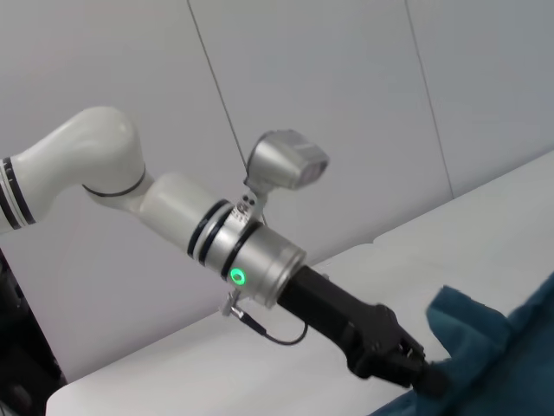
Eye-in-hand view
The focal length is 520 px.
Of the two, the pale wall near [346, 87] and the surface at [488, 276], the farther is the pale wall near [346, 87].
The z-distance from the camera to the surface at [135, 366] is 800 mm.
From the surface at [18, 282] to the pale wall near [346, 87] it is 617 mm.
